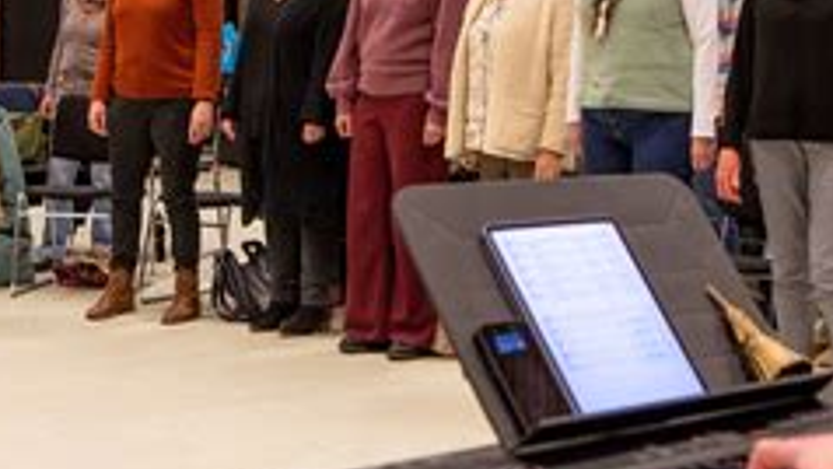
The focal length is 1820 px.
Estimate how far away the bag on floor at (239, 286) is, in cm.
616.8
